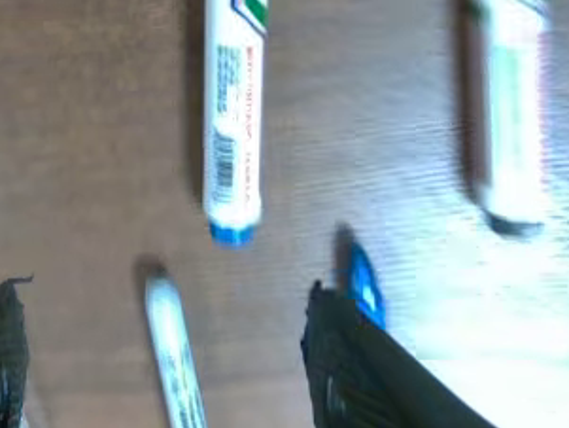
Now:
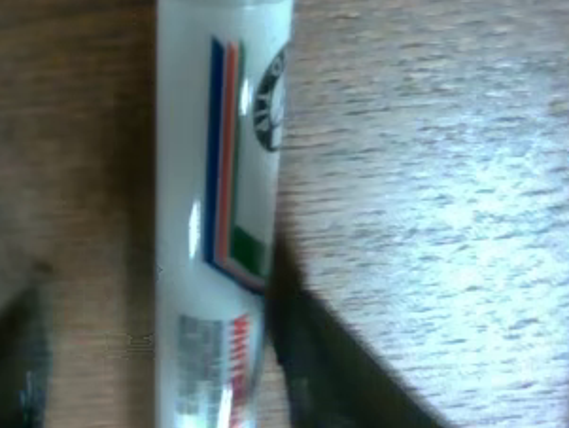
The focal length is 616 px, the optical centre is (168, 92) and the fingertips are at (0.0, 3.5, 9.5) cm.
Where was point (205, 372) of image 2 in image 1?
[232, 81]
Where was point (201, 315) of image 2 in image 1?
[229, 43]
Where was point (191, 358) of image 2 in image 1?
[225, 73]
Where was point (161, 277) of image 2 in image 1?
[208, 22]
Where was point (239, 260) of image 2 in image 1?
[249, 8]
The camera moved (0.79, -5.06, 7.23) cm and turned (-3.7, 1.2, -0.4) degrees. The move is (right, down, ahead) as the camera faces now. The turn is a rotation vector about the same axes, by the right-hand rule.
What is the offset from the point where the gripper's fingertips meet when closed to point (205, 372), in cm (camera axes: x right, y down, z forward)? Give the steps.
Match in image 1: (232, 81)
Lens distortion: small
Corrected for the turn = (232, 81) rotated by (3.7, -1.2, 0.4) degrees = (219, 42)
Disparity in y = 42 - 372 = -330 px
Pixels from centre = 42 - 92 = -50 px
Depth = (focal length · move down - pixels from centre · move ahead) / disparity = (616 · (-5.06) - (-50) · 7.23) / (-330) = (-3116.96 - (-361.5)) / (-330) = -2755.46 / (-330) = 8.3 cm
Right of the camera = (x - centre x) · depth / focal length = (205 - 168) · 8.3 / 616 = 0.5 cm
Down from the camera = (y - centre y) · depth / focal length = (372 - 92) · 8.3 / 616 = 3.8 cm
From the fingertips = (right, down, depth) - fingertips = (0.5, 3.8, 8.3) - (0.0, 3.5, 9.5) = (0.5, 0.3, -1.2) cm
Is that point where the fingertips would close? yes
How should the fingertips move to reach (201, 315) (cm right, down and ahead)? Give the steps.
Match in image 1: (229, 43)
Lens distortion: small
Corrected for the turn = (229, 43) rotated by (3.7, -1.2, 0.4) degrees = (217, 3)
Disparity in y = 3 - 315 = -312 px
Pixels from centre = 3 - 92 = -89 px
Depth = (focal length · move down - pixels from centre · move ahead) / disparity = (616 · (-5.06) - (-89) · 7.23) / (-312) = (-3116.96 - (-643.47)) / (-312) = -2473.49 / (-312) = 7.9 cm
Right of the camera = (x - centre x) · depth / focal length = (201 - 168) · 7.9 / 616 = 0.4 cm
Down from the camera = (y - centre y) · depth / focal length = (315 - 92) · 7.9 / 616 = 2.9 cm
From the fingertips = (right, down, depth) - fingertips = (0.4, 2.9, 7.9) - (0.0, 3.5, 9.5) = (0.4, -0.6, -1.6) cm
Is that point where the fingertips would close? maybe
